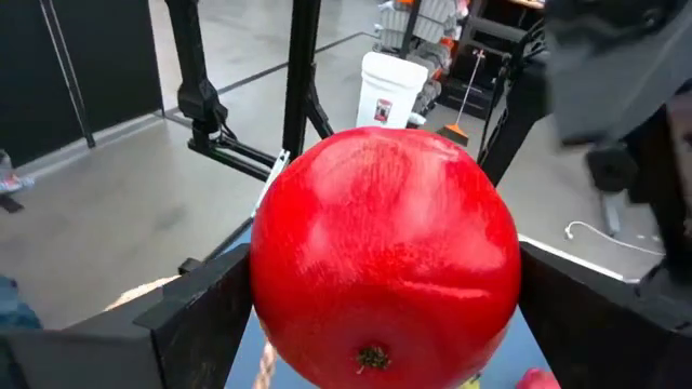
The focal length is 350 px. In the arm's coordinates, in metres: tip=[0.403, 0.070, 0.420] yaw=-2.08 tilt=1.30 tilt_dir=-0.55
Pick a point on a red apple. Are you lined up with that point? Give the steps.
Red apple: pixel (385, 271)
Going straight down, the gripper lands at: (381, 256)
Gap right in the image ~ -0.006 m
Gap up in the image ~ -0.028 m
Image right, in the arm's axes = (cos(yaw), sin(yaw)) = (cos(-2.08), sin(-2.08)) = (-0.487, -0.873)
Image up, in the arm's axes = (-sin(yaw), cos(yaw)) = (0.873, -0.487)
Move = gap right * image right + gap up * image up = -0.006 * (-0.487, -0.873) + (-0.028) * (0.873, -0.487) = (-0.022, 0.019) m
Target = tip + move = (0.403, 0.070) + (-0.022, 0.019) = (0.381, 0.089) m
Length of the move = sqrt((-0.022)**2 + 0.019**2) = 0.029 m
Lined up (within 0.02 m)? 0.029 >= 0.02, so no
